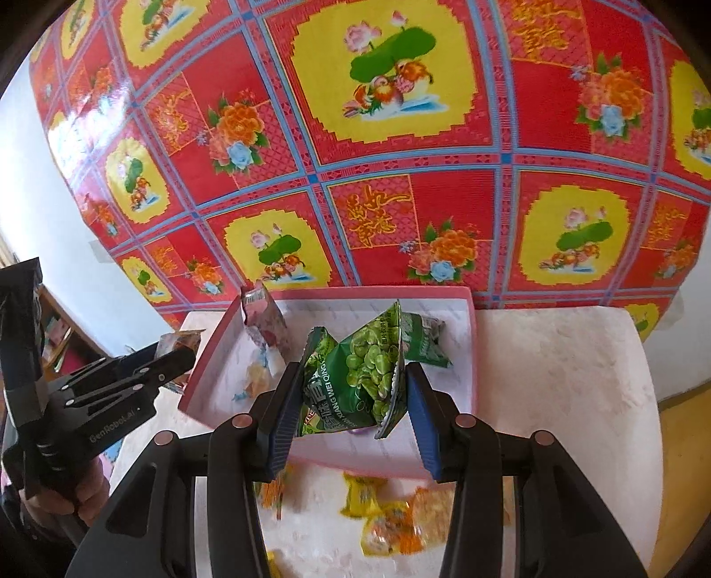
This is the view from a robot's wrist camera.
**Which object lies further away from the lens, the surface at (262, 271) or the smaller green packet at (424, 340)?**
The surface at (262, 271).

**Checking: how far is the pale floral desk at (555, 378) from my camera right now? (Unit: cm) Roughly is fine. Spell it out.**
Eighteen centimetres.

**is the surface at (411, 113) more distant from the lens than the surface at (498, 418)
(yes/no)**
No.

